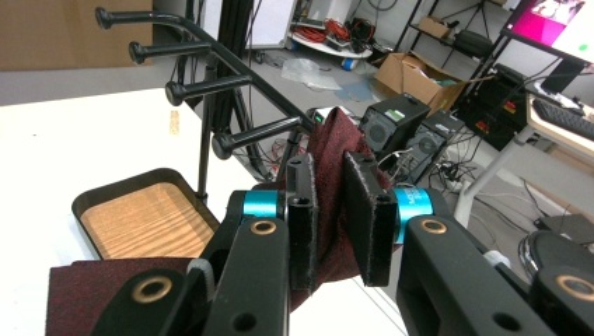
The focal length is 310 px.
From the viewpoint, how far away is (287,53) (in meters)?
2.530

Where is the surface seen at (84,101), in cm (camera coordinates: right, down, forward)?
(-31.0, -9.6, 44.1)

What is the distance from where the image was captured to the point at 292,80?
2.180 metres

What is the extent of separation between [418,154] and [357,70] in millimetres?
1475

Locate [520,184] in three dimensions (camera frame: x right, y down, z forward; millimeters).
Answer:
(1482, 111, 2005)

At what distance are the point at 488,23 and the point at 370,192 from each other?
10.068 ft

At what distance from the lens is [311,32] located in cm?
256.7

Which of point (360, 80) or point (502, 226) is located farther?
point (360, 80)

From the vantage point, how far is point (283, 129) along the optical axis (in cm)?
15.6

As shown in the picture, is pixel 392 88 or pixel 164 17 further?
pixel 392 88

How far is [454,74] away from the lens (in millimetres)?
2653

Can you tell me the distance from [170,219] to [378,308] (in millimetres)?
234

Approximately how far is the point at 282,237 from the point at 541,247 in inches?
40.94

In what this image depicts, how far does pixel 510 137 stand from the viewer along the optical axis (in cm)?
221.2

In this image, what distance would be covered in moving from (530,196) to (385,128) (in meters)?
1.274

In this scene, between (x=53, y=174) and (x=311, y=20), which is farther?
(x=311, y=20)

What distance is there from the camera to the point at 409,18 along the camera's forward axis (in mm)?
2567

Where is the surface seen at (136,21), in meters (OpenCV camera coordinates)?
(-0.110, -0.100, 0.207)

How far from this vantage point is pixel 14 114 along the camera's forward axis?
384 mm

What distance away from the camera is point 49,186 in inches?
11.96

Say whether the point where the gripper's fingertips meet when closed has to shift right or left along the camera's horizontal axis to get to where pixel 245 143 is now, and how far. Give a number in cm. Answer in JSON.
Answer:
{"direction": "left", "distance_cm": 3.2}

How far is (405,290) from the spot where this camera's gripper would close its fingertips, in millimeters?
49

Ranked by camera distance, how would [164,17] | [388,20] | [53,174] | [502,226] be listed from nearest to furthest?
[164,17], [53,174], [502,226], [388,20]

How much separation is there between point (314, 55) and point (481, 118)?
1454mm

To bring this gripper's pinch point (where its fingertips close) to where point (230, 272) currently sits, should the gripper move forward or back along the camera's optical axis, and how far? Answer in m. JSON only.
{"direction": "back", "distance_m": 0.058}

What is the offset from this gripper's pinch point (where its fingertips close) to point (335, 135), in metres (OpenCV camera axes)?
(0.005, -0.018, 0.001)

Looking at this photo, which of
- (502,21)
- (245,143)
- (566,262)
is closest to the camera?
(245,143)
